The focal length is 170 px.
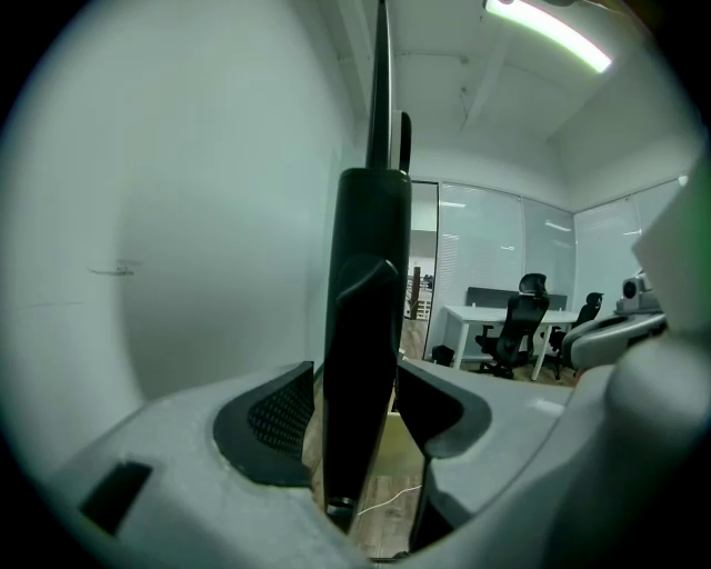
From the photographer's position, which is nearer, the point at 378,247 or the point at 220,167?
the point at 378,247

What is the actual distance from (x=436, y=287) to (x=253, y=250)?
1.953 meters

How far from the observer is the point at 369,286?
8.1 cm

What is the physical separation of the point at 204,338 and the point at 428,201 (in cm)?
265.2

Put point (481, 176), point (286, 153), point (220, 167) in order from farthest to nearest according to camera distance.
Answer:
point (481, 176) → point (286, 153) → point (220, 167)

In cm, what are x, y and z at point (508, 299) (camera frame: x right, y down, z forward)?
(200.9, 22.5, 176.5)

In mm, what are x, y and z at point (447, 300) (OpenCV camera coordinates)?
(1137, 227, 1940)

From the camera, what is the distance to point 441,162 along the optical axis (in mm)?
1877

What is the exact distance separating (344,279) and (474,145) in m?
3.173

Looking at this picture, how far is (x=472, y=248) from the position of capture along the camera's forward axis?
1.864 metres

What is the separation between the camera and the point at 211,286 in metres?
0.483

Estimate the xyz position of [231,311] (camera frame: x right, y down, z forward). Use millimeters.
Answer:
(-496, 117, 575)

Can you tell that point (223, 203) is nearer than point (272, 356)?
Yes

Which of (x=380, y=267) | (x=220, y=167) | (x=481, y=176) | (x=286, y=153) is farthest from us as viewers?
(x=481, y=176)

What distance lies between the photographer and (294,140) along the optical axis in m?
0.772

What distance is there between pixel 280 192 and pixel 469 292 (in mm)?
2200

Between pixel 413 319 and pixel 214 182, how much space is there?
10.429 feet

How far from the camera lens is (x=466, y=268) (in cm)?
188.8

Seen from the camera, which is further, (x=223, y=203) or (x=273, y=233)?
(x=273, y=233)

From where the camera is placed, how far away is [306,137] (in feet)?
2.832

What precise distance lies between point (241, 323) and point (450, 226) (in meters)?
2.301

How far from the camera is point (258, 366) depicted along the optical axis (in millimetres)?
717

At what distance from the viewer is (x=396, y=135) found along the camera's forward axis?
18.7 centimetres
